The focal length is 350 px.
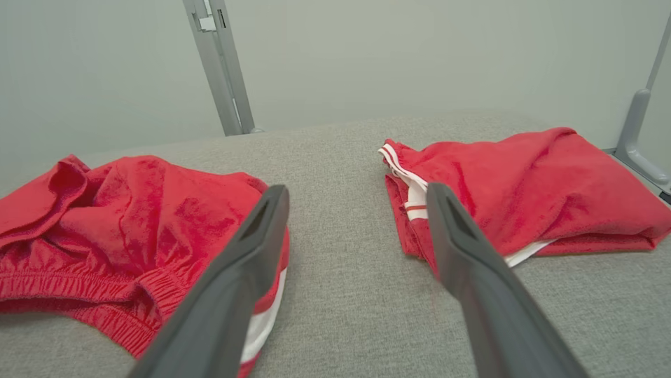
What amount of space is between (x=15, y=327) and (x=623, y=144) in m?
1.201

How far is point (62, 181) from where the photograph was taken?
265mm

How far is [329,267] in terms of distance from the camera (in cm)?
25.8

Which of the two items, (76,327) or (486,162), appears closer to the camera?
(76,327)

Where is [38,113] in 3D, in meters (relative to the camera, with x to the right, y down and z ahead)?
(-0.664, -0.167, 0.758)

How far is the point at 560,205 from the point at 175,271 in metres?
0.267

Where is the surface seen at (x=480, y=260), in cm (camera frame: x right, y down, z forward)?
(3.2, 1.6, 7.8)

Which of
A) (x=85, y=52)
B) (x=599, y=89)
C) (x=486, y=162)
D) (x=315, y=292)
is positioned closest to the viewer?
(x=315, y=292)

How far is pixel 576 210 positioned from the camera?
244mm

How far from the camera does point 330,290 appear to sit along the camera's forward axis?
0.242 metres

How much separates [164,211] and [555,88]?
88.5cm

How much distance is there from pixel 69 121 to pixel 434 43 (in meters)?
0.835

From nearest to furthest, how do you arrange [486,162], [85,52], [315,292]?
[315,292] < [486,162] < [85,52]

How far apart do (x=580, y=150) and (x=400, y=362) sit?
0.254 metres

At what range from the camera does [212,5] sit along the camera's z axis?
66.9 centimetres

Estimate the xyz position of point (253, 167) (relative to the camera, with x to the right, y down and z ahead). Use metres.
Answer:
(-0.091, -0.025, 0.388)

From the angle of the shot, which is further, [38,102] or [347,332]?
[38,102]

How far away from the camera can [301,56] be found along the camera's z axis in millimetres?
731

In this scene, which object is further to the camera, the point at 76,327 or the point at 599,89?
the point at 599,89

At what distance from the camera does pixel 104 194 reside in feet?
0.879

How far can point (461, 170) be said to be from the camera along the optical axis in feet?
0.957

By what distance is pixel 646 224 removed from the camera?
237 mm

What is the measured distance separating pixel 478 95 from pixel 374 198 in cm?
60.6
